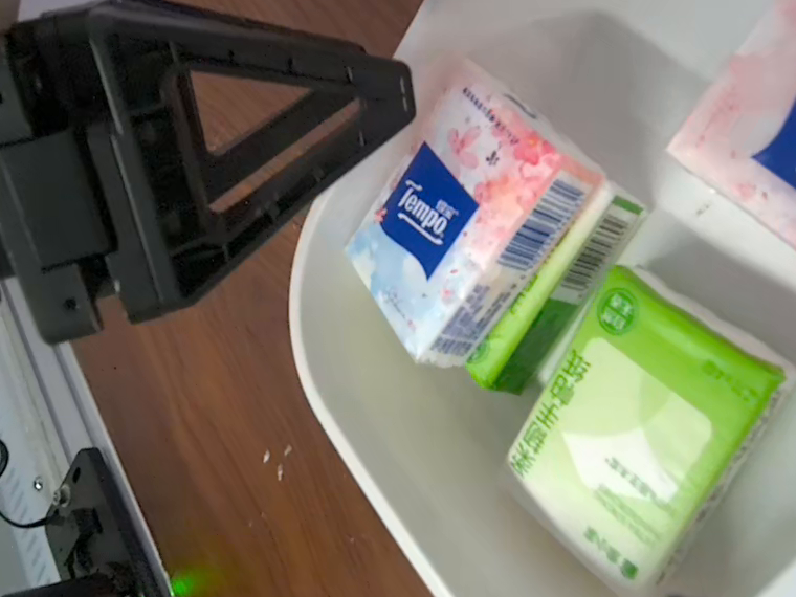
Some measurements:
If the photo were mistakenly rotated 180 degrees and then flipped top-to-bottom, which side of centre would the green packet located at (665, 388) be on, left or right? Left
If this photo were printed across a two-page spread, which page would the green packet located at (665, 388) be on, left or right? Right
